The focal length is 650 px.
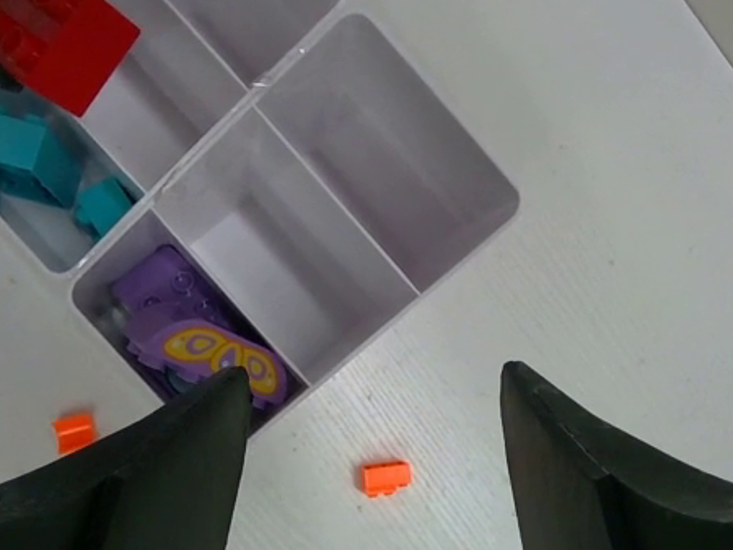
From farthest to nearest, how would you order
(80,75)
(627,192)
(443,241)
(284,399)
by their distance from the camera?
(627,192) > (443,241) > (284,399) > (80,75)

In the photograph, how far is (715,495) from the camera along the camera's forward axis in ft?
0.23

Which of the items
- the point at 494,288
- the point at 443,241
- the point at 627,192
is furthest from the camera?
the point at 627,192

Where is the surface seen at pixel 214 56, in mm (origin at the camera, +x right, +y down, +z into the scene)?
(-55, -79, 237)

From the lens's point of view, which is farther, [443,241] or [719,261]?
[719,261]

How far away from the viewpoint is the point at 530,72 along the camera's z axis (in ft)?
1.28

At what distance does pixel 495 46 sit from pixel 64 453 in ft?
1.06

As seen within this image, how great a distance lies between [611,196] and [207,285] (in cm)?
24.7

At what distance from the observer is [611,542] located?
0.234 feet

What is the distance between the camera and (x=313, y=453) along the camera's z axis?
0.33 metres

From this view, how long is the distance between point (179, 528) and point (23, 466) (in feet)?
0.82

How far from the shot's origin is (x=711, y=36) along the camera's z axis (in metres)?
0.42

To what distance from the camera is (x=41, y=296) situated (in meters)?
0.32

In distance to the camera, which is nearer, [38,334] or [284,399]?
[284,399]

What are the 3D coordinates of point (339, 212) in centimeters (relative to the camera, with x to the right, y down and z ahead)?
(-1.0, -2.3, 24.2)

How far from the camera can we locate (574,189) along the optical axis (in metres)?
0.38

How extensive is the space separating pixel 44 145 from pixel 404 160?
14.9 centimetres

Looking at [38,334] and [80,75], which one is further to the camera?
[38,334]

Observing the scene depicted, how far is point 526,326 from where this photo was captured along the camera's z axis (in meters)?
0.36

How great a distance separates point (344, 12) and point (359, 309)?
0.501 ft

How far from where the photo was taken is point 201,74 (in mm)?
265

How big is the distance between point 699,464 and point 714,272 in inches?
4.65

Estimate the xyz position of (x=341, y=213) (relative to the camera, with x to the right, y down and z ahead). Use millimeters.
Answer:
(-9, -23, 241)
